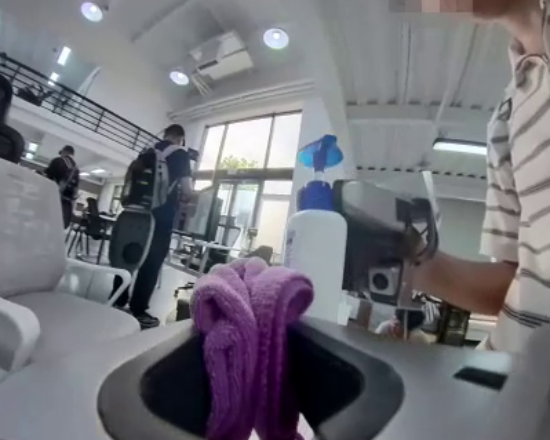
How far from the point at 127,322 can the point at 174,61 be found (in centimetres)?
692.9

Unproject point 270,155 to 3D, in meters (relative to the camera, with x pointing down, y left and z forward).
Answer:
(-1.675, 0.083, 5.271)

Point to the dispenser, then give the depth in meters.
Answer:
(319,251), 0.134 meters

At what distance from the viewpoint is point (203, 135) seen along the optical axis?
6.134m

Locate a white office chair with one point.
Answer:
(6, 280)

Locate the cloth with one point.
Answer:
(250,348)

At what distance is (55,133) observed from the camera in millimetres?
2999

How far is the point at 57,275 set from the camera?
54.9 centimetres

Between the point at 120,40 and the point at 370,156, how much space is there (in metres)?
6.674

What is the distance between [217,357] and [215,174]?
6143 mm

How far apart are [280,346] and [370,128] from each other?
3085mm

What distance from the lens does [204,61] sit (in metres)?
3.989

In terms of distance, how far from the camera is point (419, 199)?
0.640 feet

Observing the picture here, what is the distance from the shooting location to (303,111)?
4.645m

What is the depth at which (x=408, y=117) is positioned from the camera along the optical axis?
6.566ft

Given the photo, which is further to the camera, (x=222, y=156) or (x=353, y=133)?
(x=222, y=156)

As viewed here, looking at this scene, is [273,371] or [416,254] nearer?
[273,371]

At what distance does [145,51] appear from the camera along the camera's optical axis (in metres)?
4.226

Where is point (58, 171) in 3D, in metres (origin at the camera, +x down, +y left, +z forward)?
(-0.651, 2.818, 1.846)

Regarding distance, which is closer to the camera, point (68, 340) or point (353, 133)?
point (68, 340)
